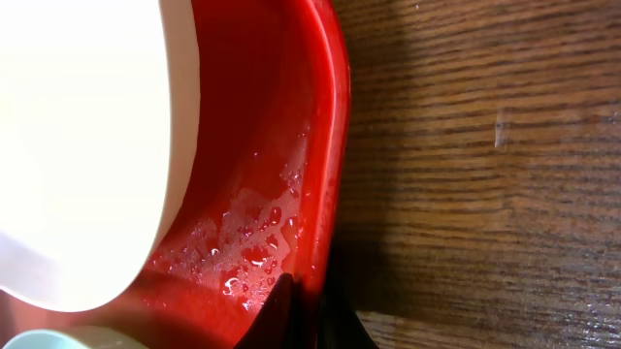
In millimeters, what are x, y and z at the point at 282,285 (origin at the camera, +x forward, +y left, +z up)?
(83, 7, -29)

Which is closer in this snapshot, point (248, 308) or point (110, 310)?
point (248, 308)

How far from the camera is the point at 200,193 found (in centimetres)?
11.0

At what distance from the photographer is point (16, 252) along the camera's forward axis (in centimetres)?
13.7

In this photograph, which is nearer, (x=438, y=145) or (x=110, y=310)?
(x=438, y=145)

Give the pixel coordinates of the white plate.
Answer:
(79, 145)

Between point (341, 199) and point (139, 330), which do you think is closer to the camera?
point (341, 199)

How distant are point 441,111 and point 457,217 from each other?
2.8cm

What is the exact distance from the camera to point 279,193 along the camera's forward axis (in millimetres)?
99

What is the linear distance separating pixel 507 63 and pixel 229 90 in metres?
0.08

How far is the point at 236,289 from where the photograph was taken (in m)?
0.11

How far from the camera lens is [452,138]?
7.9 cm

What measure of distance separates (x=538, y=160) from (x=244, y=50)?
0.08m

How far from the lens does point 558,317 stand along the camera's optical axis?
77mm

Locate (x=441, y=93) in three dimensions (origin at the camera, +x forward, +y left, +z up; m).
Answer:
(0.078, -0.033, 0.020)

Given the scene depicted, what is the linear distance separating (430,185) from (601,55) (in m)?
0.04

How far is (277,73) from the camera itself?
0.09 m

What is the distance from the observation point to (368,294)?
94mm
